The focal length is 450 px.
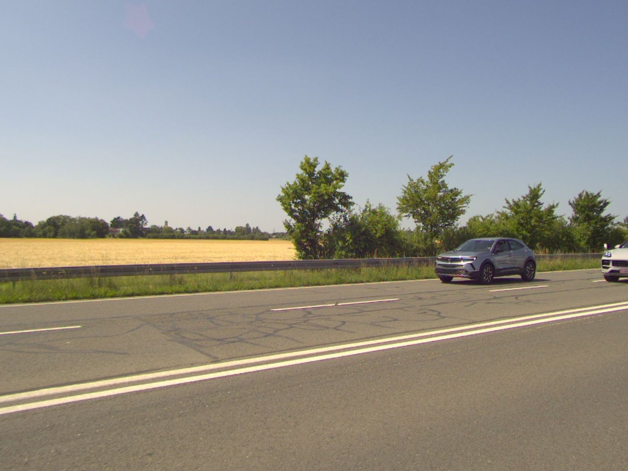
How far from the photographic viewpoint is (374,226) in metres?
22.0

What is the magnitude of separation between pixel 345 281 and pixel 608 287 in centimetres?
727

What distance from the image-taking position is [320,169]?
22731 mm

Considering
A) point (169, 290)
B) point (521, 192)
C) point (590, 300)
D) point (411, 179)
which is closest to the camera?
point (590, 300)

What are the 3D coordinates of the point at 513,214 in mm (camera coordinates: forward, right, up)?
(33131, 13978, 1449)

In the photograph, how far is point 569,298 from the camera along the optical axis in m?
10.7

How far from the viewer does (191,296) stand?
36.2 feet

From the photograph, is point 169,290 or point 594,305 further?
point 169,290

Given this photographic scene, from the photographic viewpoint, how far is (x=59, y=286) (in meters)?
10.9

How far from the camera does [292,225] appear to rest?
22635mm

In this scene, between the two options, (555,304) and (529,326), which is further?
(555,304)

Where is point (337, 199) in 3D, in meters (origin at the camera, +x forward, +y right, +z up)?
(22.74, 1.13, 1.71)

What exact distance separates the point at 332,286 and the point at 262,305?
4342 millimetres

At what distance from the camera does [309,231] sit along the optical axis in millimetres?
21817

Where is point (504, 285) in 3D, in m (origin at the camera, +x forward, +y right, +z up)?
(13.63, 5.49, -1.38)

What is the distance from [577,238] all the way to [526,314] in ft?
114

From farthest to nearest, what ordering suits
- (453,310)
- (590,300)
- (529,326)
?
(590,300) > (453,310) > (529,326)

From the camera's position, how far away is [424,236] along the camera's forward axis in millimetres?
27258

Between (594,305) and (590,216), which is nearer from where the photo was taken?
(594,305)

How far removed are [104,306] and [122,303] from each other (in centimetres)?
58

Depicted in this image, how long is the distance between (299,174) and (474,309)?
1404 cm

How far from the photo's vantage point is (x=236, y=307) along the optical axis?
8943 mm

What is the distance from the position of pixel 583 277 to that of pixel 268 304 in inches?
489
